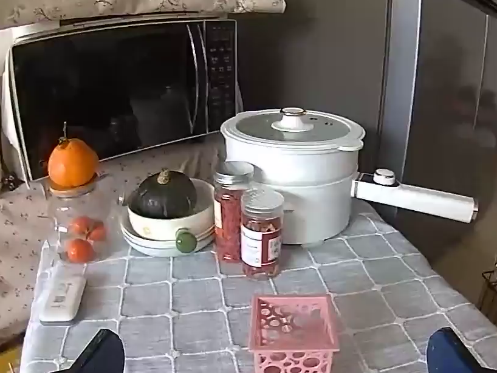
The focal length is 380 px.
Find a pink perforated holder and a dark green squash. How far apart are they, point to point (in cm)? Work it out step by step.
Pink perforated holder: pixel (293, 330), depth ≈ 36.8 cm
Dark green squash: pixel (167, 193), depth ≈ 54.2 cm
Offset across the image ≈ 23.8 cm
Depth offset = 54.2 - 36.8 = 17.4 cm
Total distance = √(offset across the image² + depth offset²) = √(23.8² + 17.4²) = 29.5 cm
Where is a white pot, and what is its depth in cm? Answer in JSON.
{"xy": [306, 155], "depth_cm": 52.5}
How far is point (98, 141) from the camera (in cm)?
61.0
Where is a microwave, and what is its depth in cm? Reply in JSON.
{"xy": [127, 84], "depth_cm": 59.3}
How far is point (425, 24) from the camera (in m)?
0.60
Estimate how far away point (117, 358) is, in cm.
10.2
